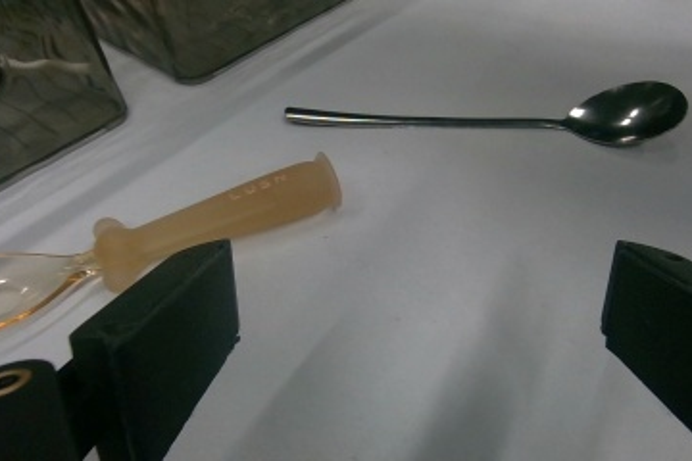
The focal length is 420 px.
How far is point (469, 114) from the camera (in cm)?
20.7
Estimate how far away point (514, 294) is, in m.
0.15
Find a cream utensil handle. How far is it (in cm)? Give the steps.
Location: (293, 193)
Edges: (96, 260), (333, 169)
Apparent size = √((333 − 96)² + (260 − 169)²) = 254 px
Physical size ≈ 8.2 cm
Distance = focal length × physical size / apparent size = 420 × 8.2 / 254 = 13.6 cm
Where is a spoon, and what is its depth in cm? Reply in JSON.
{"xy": [639, 110], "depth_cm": 19.1}
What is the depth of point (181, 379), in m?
0.07
